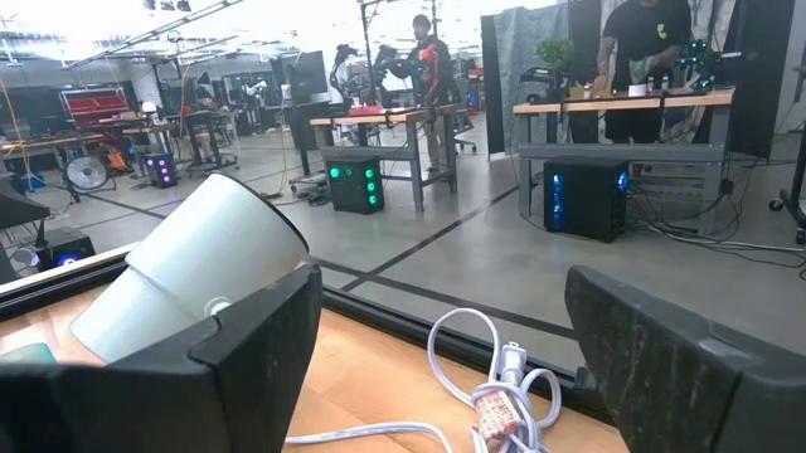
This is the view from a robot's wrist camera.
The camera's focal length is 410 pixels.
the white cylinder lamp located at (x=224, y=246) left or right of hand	left
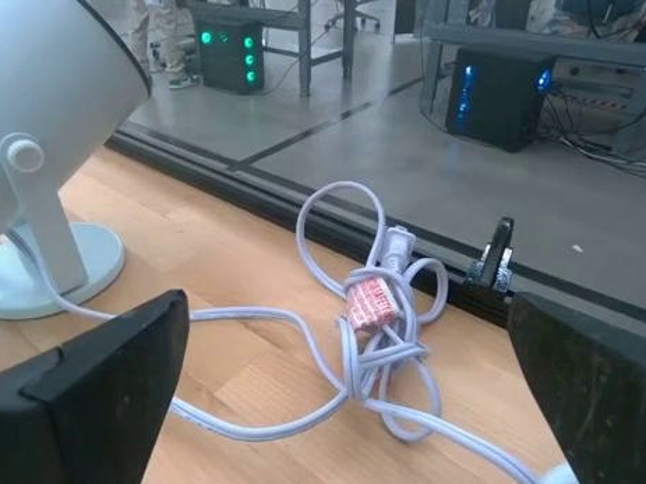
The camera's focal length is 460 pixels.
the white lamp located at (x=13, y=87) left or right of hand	left
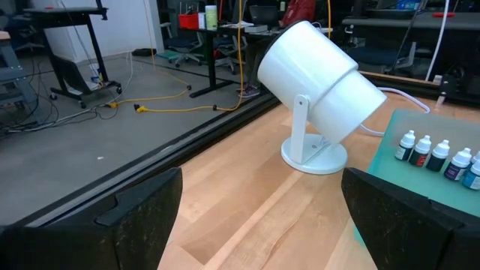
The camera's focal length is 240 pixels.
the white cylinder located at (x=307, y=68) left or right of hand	right
